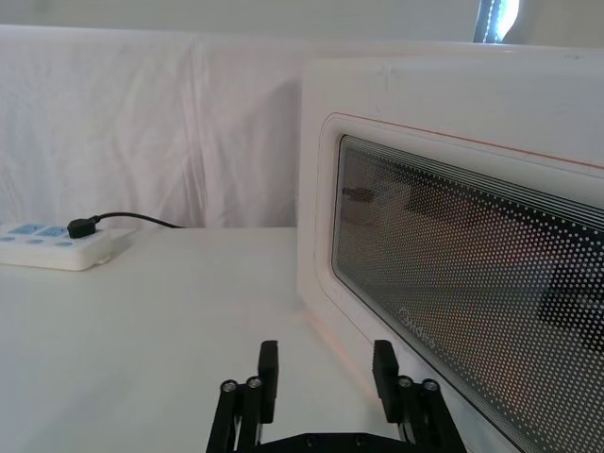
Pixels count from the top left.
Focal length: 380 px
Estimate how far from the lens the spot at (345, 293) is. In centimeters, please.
Around 31.4 cm.
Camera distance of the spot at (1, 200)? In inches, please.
Roughly 25.1 in from the viewpoint.
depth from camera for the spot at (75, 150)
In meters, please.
It's about 0.618 m away.
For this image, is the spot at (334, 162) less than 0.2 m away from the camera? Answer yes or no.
no
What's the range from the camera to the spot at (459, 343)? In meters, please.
It's 0.209 m away.
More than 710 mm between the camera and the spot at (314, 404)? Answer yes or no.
no
